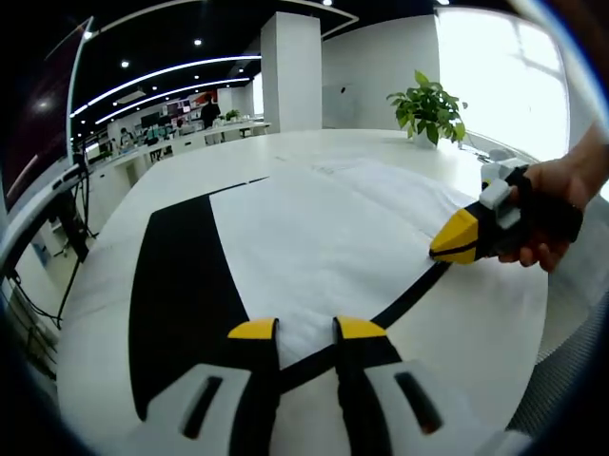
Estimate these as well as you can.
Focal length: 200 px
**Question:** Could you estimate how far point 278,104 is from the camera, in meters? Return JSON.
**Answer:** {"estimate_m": 2.35}

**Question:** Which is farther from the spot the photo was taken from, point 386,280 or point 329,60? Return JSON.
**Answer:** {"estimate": "point 329,60"}

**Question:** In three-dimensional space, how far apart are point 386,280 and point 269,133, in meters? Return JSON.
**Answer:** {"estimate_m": 3.12}

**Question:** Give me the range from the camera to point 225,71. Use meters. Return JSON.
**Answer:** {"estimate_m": 4.49}

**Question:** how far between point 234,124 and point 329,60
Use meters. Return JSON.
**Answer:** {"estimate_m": 2.22}

